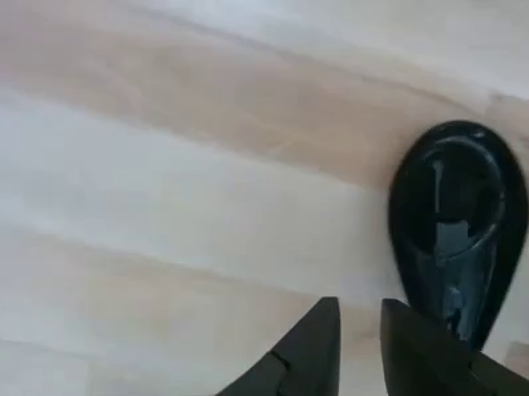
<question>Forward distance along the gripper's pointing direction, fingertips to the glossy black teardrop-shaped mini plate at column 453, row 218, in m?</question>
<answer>0.044 m.</answer>
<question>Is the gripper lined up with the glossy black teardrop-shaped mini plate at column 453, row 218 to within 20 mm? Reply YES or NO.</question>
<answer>NO</answer>
